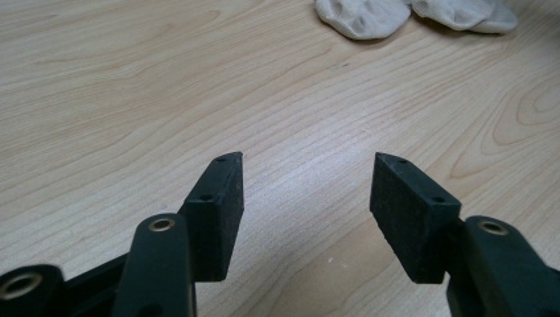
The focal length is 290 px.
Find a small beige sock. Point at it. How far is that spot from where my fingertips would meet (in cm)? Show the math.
Where the fingertips would meet: at (304, 177), depth ≈ 11.4 cm
Small beige sock: at (365, 19), depth ≈ 22.9 cm
Forward = object depth - fingertip depth = 22.9 - 11.4 = 11.5 cm
Right of the fingertips ≈ 5.9 cm
Down from the fingertips ≈ -12.0 cm
Straight-line distance = √(forward² + right² + down²) = √(11.5² + 5.9² + (-12.0)²) = 17.6 cm
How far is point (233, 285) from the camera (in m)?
0.126
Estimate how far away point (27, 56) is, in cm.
20.3
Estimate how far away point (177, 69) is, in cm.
20.4
